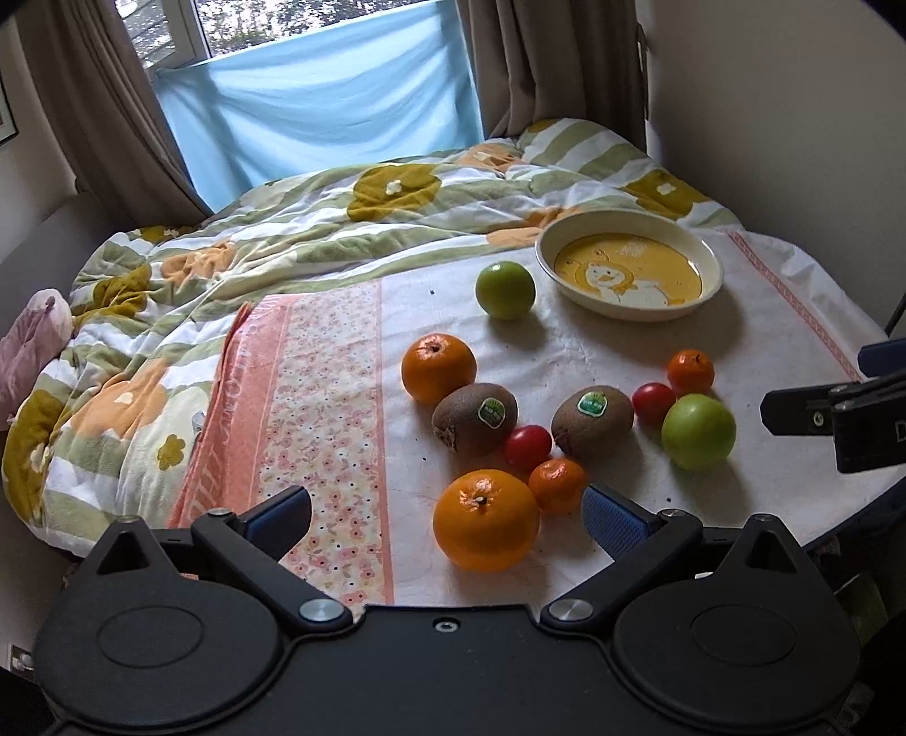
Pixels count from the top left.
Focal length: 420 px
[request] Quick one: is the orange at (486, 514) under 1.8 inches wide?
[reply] no
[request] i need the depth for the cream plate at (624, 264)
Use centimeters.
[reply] Depth: 42.0 centimeters.
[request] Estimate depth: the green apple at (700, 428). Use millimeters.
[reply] Looks like 237 millimeters.
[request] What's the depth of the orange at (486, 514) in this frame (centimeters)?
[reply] About 22.3 centimeters from the camera.
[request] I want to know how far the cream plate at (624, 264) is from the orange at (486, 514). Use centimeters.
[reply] Approximately 33.5 centimeters.
